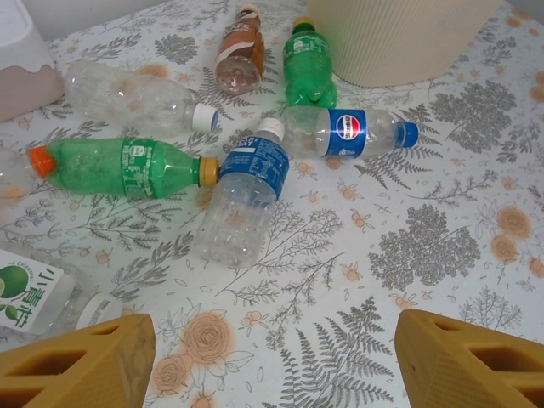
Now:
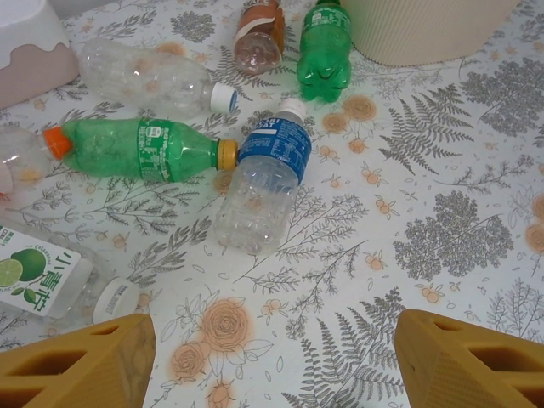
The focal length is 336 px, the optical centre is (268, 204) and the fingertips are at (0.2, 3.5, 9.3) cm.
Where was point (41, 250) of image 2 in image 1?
[23, 266]
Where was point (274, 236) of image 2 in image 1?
[253, 249]
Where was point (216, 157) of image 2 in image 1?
[198, 174]
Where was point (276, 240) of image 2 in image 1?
[254, 253]
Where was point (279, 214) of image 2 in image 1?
[258, 228]
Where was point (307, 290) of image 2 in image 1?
[286, 301]
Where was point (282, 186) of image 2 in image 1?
[260, 202]
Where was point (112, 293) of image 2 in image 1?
[95, 308]
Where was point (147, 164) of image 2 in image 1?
[130, 182]
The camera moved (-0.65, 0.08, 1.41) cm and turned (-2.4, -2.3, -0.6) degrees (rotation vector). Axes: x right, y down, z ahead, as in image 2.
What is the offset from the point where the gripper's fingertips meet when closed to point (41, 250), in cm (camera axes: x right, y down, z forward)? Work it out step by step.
In image 1: (23, 266)
Lens distortion: small
With the camera's turn undone = (23, 266) rotated by (2.4, 2.3, 0.6) degrees = (44, 248)
Parallax in x = 44 - 41 = 3 px, too small to triangulate
Depth by eye: about 27.2 cm
Right of the camera: about -18.6 cm
Down from the camera: about 3.8 cm
Offset = (right, down, depth) - fingertips = (-18.6, 3.8, 27.2) - (0.2, 3.5, 9.3) = (-18.8, 0.3, 17.9) cm
Between the fingers? no
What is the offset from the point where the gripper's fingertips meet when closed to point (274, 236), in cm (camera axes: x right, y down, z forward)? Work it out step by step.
In image 1: (253, 249)
Lens distortion: small
With the camera's turn undone = (253, 249) rotated by (2.4, 2.3, 0.6) degrees = (266, 235)
Parallax in x = 266 - 274 = -8 px, too small to triangulate
Depth by eye: about 29.8 cm
Right of the camera = (x - centre x) * depth / focal length = (274 - 268) * 29.8 / 336 = 0.5 cm
Down from the camera = (y - centre y) * depth / focal length = (236 - 204) * 29.8 / 336 = 2.8 cm
Offset = (right, down, depth) - fingertips = (0.5, 2.8, 29.8) - (0.2, 3.5, 9.3) = (0.3, -0.7, 20.5) cm
Between the fingers? no
